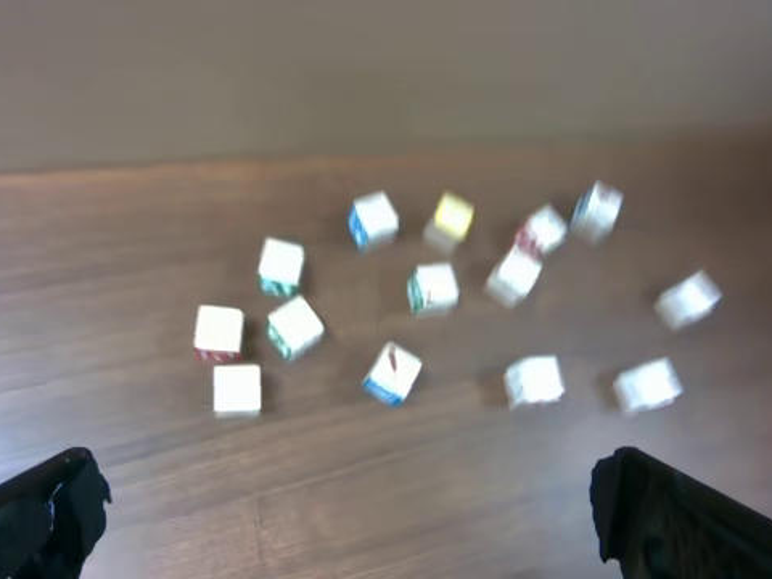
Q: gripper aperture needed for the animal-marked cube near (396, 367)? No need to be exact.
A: Approx. 0.03 m.
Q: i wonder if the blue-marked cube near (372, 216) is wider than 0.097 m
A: No.
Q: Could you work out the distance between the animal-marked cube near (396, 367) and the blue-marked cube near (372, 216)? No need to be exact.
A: Approx. 0.12 m.
